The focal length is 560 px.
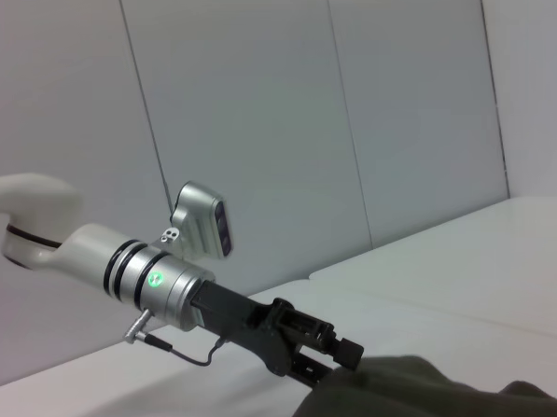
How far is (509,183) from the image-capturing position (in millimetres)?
1318

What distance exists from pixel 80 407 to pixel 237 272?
37.7cm

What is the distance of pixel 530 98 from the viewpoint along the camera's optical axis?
1214 mm

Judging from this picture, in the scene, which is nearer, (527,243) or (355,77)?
(527,243)

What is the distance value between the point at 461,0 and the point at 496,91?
0.22 meters

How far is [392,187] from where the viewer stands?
1170 mm

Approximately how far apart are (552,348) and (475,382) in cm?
9.8

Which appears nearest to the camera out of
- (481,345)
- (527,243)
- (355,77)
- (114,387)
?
(481,345)

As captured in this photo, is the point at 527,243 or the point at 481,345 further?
the point at 527,243

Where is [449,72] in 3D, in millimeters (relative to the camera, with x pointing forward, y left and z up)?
(1224, -367, 293)

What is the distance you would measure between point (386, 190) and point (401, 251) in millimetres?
146

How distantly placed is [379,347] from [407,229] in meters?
0.56

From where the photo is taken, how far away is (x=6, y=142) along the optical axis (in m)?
0.81

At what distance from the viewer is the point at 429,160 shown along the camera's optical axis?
47.79 inches

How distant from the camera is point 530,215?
1133 mm

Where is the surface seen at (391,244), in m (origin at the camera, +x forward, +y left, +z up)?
(1.148, -0.229, -0.074)

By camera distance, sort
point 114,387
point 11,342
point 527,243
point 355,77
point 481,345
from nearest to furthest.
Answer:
point 481,345
point 114,387
point 11,342
point 527,243
point 355,77

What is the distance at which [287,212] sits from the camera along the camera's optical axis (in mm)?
1047

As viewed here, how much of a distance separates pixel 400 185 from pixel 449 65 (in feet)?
0.94

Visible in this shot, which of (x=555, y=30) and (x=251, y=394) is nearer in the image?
(x=251, y=394)

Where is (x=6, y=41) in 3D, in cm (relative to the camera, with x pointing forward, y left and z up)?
(80.3, 38.3, 23.6)

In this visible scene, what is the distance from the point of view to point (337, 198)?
3.617 ft

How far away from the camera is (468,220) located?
1202mm
